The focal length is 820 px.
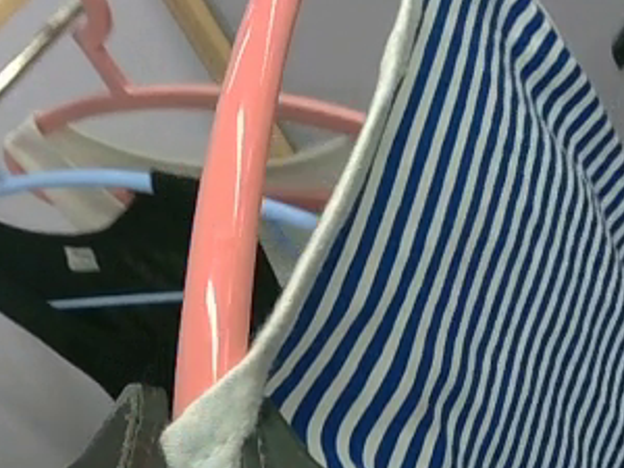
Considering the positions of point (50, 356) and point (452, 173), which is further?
point (50, 356)

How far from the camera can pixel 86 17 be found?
502 mm

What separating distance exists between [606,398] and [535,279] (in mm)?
59

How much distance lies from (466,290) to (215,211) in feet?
0.34

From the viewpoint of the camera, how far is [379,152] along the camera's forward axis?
0.20 m

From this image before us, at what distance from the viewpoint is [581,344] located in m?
0.27

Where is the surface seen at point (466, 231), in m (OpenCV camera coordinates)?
(0.041, 0.000, 0.224)

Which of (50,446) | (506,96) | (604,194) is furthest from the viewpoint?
(50,446)

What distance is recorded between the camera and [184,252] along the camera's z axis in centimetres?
46.6

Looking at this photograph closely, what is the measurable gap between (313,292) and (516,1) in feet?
0.48

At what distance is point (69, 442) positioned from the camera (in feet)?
2.82

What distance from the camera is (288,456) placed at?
0.10m

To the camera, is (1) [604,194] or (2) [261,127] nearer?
(2) [261,127]

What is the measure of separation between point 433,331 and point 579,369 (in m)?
0.08

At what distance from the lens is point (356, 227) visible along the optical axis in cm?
18.5

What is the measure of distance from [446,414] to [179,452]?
0.10 meters

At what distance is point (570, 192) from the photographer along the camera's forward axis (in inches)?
10.91

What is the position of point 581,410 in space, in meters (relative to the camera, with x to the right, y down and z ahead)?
(0.084, 0.056, 0.264)

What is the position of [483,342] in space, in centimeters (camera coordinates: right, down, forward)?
(4.6, 2.9, 22.3)

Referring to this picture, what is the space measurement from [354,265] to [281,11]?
0.06m

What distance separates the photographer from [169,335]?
537mm

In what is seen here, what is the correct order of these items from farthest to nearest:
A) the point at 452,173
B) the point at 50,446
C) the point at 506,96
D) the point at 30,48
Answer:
the point at 50,446 > the point at 30,48 > the point at 506,96 > the point at 452,173

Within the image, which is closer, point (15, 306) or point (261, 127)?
point (261, 127)
